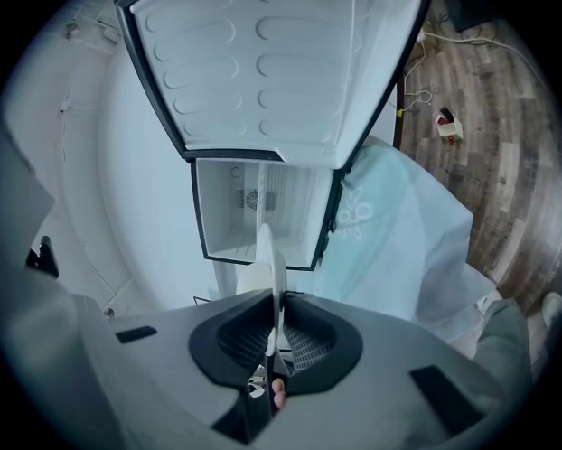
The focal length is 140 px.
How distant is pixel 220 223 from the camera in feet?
1.844

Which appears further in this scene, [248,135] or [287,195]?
[287,195]

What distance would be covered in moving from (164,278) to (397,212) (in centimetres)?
202.9

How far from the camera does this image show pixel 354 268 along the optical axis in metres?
0.294

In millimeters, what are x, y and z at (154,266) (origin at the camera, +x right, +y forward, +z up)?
(-1465, 1201, -483)

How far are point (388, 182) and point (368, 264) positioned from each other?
0.163 metres

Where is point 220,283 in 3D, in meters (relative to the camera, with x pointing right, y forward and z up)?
(-0.611, 1.248, -0.590)

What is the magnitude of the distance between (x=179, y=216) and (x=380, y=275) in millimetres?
1231

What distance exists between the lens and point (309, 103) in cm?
19.0

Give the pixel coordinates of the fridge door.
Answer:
(268, 75)

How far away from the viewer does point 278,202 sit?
619 mm

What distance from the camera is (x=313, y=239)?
0.485 meters

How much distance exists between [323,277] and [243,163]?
56.2cm

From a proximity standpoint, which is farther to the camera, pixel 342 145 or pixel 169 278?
pixel 169 278

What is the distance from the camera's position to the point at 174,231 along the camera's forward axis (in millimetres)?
993

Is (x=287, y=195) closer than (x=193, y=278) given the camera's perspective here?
Yes

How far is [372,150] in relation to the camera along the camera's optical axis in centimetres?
24.3

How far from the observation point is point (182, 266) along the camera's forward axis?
3.794 feet

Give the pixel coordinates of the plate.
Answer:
[276,260]
